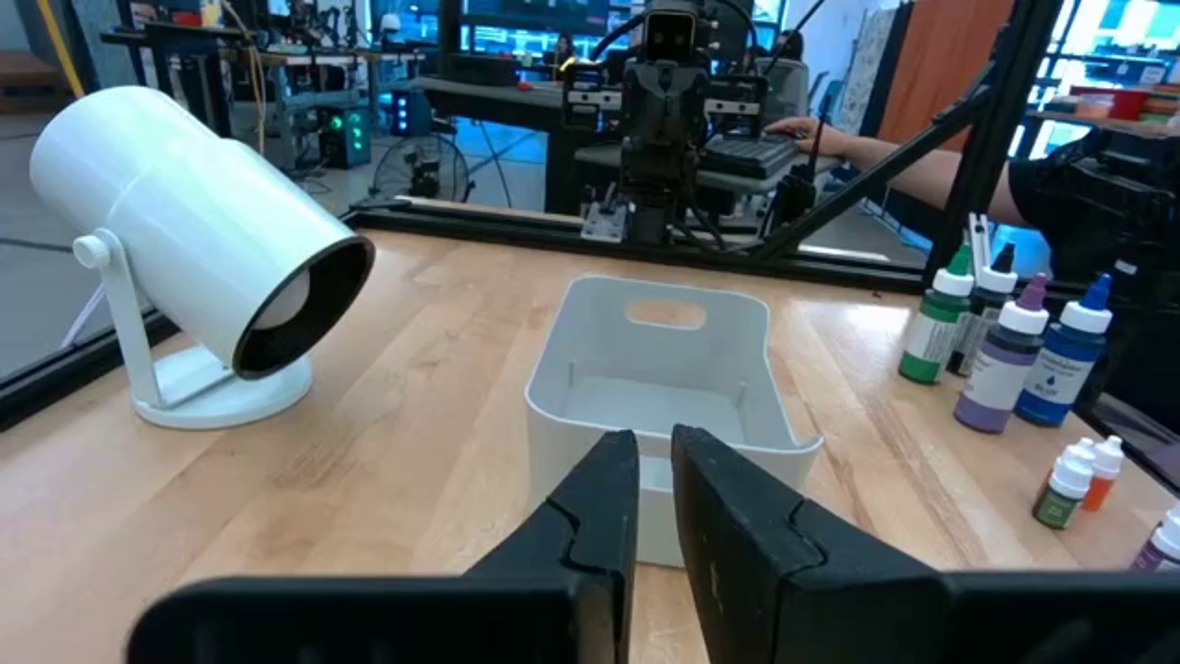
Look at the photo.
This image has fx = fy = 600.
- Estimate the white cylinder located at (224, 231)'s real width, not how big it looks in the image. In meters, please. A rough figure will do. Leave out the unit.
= 0.10
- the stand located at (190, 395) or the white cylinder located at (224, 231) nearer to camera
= white cylinder
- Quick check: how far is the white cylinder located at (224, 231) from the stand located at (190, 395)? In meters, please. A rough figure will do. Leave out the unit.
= 0.12
